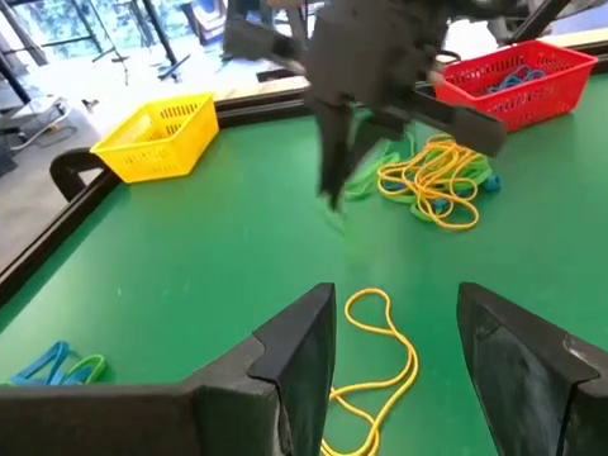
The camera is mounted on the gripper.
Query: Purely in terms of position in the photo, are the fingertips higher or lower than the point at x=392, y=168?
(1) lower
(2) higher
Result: 1
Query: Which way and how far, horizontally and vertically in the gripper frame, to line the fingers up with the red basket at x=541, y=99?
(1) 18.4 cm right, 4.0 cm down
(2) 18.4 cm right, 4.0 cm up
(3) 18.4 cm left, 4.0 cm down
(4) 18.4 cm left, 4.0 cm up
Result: 2
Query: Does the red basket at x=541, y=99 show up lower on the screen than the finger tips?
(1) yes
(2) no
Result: 2
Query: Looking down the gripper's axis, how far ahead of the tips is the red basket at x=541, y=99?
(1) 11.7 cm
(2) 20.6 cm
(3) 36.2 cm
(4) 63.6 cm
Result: 3
